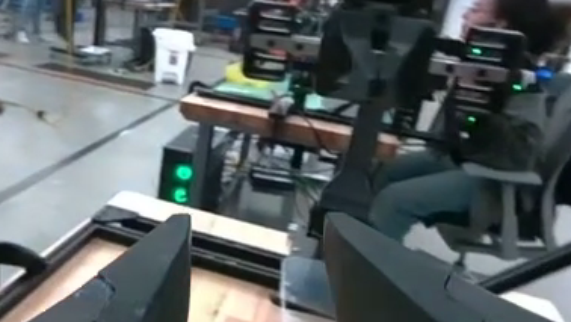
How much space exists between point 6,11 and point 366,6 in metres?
6.03

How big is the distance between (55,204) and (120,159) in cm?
83.4

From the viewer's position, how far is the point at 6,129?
358.3 centimetres

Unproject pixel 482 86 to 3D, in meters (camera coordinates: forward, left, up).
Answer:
(0.355, -0.133, 0.051)

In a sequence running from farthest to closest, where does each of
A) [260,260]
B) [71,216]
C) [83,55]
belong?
1. [83,55]
2. [71,216]
3. [260,260]

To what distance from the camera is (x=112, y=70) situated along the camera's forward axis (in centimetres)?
572.1

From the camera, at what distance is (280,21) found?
352 millimetres

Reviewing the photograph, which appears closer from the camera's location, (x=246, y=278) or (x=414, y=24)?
(x=414, y=24)

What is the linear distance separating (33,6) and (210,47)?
2082mm

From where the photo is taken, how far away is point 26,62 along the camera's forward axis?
542.4 cm

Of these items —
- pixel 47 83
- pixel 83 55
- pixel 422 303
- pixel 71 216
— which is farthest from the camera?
pixel 83 55

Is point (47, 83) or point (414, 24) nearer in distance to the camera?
point (414, 24)

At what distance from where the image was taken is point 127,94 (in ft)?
16.73

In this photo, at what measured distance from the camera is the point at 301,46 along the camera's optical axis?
0.35 metres

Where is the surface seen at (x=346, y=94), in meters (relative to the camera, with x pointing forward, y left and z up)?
(0.314, -0.037, 0.042)

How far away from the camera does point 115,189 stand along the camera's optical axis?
2.95 meters

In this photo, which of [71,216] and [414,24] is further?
[71,216]

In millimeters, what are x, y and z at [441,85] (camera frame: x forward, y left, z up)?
(371, -111, 55)

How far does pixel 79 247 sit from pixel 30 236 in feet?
6.11

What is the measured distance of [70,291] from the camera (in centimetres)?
61.4

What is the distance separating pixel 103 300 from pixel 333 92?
0.29m

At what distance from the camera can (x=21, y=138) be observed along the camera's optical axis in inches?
135.49

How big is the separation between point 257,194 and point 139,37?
3.55 m
